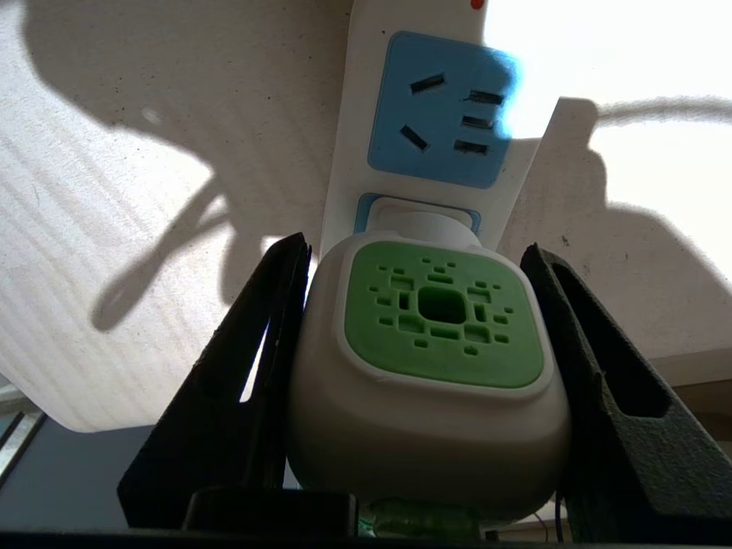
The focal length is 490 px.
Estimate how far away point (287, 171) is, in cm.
16.5
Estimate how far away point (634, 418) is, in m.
0.071
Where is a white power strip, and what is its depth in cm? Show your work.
Position in the image: (360, 178)
Opposite edges: (339, 116), (537, 143)
Apparent size = √((537 − 339)² + (143 − 116)²) = 200 px
Physical size ≈ 5.0 cm
Distance from the camera = focal length × physical size ÷ apparent size = 490 × 5.0 ÷ 200 = 12.2 cm
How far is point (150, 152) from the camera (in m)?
0.163
